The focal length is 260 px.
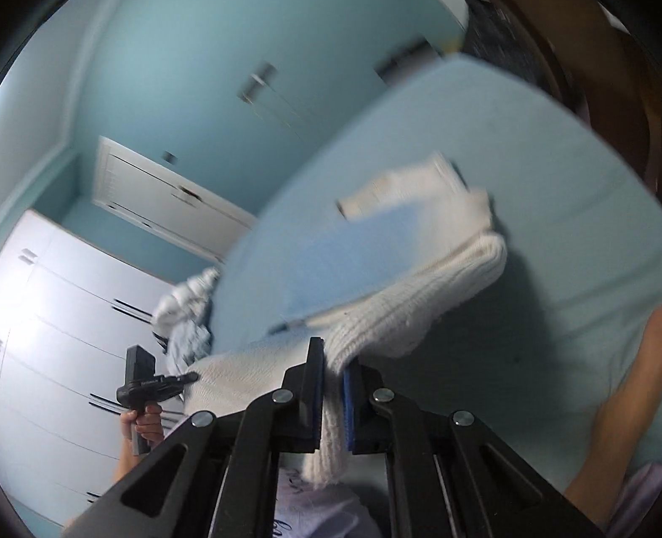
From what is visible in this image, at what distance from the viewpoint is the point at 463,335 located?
219 millimetres

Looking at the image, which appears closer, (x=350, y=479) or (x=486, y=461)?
(x=486, y=461)

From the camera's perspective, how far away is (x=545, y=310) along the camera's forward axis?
0.548 feet

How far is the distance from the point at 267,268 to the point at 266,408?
0.605m

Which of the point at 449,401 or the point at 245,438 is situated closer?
the point at 245,438

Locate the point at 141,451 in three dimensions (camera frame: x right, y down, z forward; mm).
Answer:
(-281, 264, 229)

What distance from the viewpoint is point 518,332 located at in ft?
0.586

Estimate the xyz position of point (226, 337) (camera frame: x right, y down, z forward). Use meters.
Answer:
(-0.287, 0.186, 0.651)

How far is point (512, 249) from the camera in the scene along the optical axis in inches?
8.62

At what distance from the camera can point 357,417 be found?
71mm

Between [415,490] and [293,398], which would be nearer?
[415,490]

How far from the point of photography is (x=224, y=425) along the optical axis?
0.066 metres

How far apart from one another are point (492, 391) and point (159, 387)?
439 millimetres

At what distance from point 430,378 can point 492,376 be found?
0.062 meters

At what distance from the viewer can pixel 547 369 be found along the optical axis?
0.470 feet

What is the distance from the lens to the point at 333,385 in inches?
3.89

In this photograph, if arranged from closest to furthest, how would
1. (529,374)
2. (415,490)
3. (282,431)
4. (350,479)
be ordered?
(415,490), (282,431), (529,374), (350,479)

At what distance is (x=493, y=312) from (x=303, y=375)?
19.9 cm

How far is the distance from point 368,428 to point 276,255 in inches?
23.86

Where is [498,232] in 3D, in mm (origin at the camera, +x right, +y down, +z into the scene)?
(183, -42, 239)

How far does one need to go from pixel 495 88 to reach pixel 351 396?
588mm

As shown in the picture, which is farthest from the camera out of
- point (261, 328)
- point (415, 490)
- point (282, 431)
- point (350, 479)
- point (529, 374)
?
point (261, 328)
